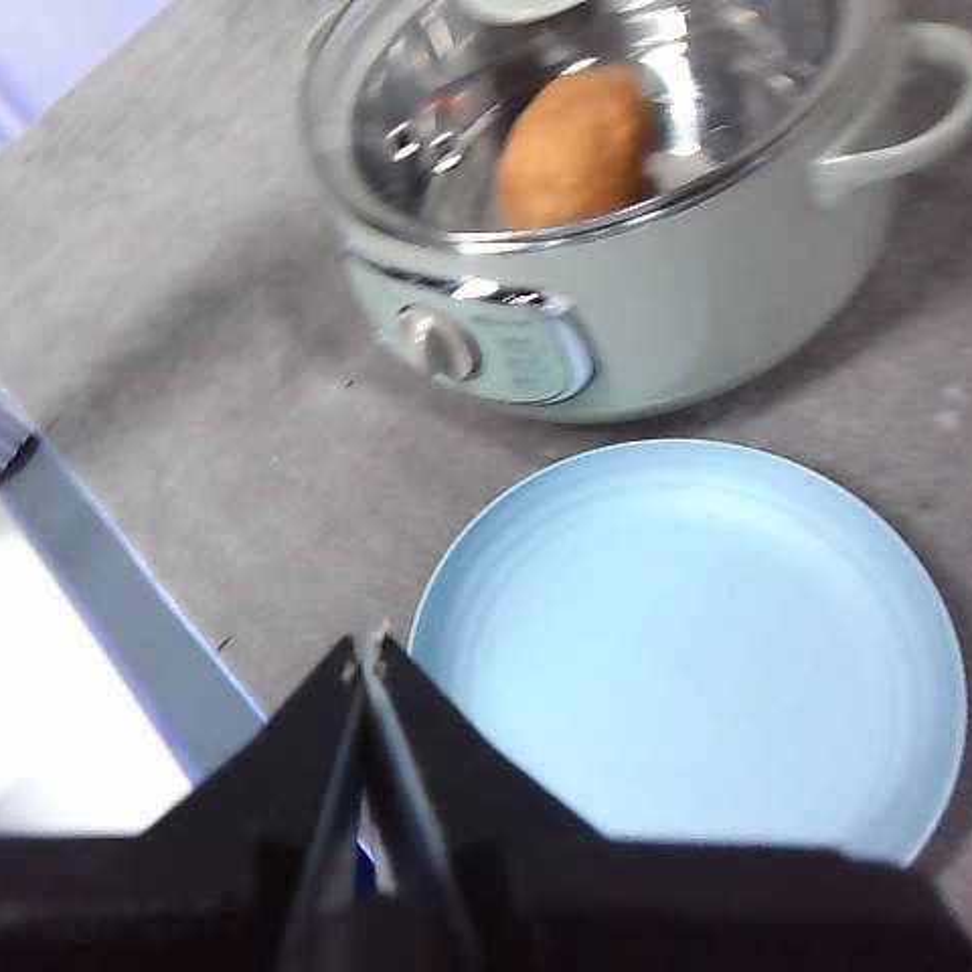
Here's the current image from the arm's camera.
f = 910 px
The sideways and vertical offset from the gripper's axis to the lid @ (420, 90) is 2.7 cm to the right and 9.0 cm up.
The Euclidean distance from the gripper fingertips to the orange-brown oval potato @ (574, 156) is 31.2 cm.
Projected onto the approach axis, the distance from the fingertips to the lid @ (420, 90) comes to 36.9 cm.
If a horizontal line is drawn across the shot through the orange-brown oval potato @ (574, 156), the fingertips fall below it.
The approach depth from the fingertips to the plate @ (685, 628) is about 20.6 cm.
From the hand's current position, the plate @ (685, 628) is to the right.
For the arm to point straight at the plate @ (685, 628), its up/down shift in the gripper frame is 11.5 cm down.
